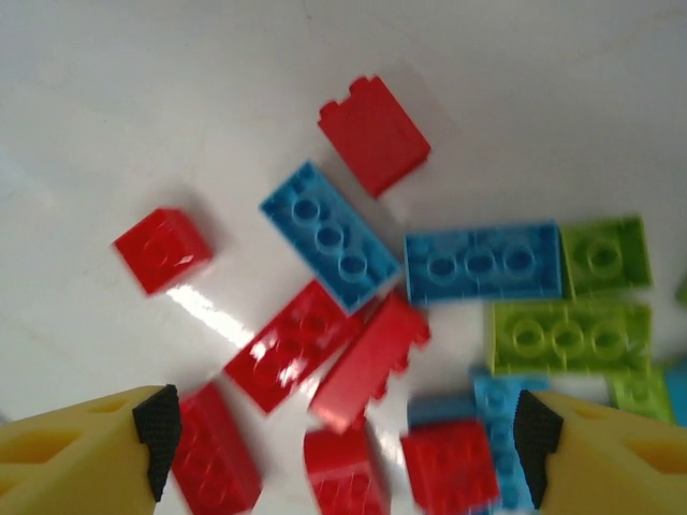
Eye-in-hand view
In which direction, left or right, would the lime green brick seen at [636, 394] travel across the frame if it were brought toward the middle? Left.
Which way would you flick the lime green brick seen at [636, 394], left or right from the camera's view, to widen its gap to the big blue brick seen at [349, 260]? Right.
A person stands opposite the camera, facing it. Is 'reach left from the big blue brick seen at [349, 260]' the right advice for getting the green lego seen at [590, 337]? Yes.
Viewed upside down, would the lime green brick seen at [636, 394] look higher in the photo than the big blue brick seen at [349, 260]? Yes.
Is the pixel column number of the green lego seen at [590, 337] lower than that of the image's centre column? No.
